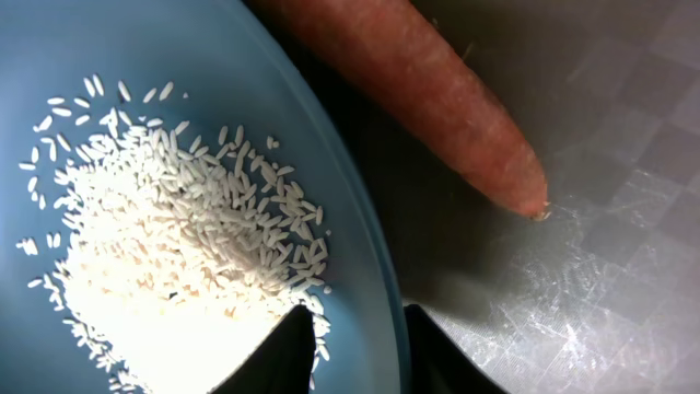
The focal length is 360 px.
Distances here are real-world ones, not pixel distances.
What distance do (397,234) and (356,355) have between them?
0.04 metres

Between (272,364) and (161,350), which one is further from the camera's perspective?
(161,350)

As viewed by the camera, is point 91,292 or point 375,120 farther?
point 91,292

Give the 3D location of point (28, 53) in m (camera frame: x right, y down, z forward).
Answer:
(-0.107, -0.048, 0.117)

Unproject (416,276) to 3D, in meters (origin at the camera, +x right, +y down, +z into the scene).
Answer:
(0.020, 0.024, 0.109)

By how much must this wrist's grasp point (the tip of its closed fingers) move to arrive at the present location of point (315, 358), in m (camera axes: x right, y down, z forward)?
(-0.012, 0.021, 0.026)

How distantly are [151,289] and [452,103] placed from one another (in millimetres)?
120

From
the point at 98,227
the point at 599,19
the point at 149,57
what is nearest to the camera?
the point at 599,19

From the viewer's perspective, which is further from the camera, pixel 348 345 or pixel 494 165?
pixel 348 345

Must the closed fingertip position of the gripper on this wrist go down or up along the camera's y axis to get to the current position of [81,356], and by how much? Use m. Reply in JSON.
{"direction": "down", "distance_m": 0.036}

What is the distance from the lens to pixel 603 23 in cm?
8.4

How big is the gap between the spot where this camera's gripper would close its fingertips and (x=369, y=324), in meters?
0.02

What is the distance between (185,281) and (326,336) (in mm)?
53

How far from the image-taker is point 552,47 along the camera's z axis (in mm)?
87

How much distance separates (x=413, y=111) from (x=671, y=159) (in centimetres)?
6.5

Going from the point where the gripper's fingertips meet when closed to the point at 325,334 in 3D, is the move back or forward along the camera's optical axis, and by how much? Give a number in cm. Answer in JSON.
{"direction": "forward", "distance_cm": 2.4}

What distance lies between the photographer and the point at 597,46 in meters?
0.09

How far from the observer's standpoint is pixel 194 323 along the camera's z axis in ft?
0.42

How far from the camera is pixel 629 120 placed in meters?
0.09

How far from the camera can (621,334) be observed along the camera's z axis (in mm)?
98

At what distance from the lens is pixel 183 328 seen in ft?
0.43

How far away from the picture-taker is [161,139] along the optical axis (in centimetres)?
11.8

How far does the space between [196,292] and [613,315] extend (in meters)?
0.13

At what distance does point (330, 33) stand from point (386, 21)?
0.01 metres

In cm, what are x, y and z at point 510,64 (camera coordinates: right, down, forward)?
(4.0, -3.4, 9.0)

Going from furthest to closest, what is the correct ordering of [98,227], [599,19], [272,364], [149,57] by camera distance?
[98,227] → [149,57] → [599,19] → [272,364]

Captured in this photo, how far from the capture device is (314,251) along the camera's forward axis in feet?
0.37
